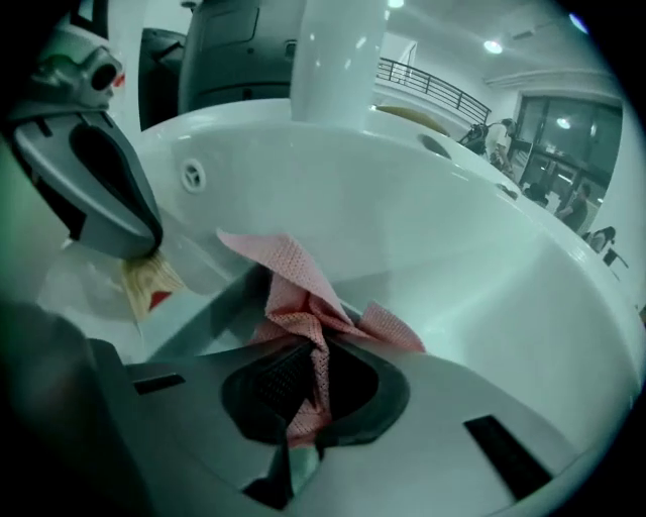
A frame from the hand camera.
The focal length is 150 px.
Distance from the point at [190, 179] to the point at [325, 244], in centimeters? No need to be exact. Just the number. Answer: 12
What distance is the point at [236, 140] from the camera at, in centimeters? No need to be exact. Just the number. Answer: 7
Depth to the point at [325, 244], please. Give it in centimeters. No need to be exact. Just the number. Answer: 10
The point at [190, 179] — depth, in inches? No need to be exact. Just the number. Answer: 4
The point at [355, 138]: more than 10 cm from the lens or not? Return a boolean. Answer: false
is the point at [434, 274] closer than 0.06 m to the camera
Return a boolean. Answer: false
